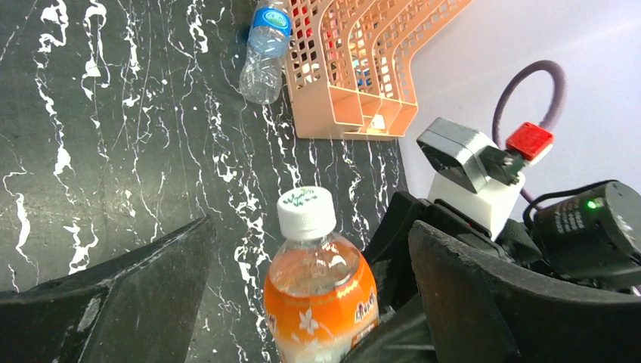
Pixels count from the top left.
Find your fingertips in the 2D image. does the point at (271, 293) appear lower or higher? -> The point at (271, 293) is lower in the 2D image.
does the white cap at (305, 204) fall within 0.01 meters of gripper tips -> Nope.
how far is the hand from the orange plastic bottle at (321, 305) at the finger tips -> The gap is 5.0 centimeters.
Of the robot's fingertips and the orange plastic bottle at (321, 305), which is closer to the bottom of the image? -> The orange plastic bottle at (321, 305) is closer to the bottom edge than the robot's fingertips.
